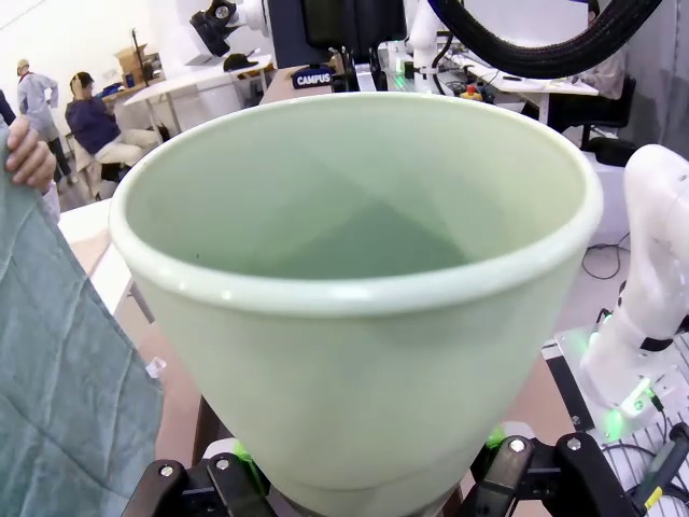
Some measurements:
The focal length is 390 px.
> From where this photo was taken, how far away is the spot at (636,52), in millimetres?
2334 mm
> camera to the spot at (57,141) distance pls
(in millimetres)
3659 mm
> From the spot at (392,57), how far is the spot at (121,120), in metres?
2.573 m
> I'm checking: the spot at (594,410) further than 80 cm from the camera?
no
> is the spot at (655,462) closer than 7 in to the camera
no
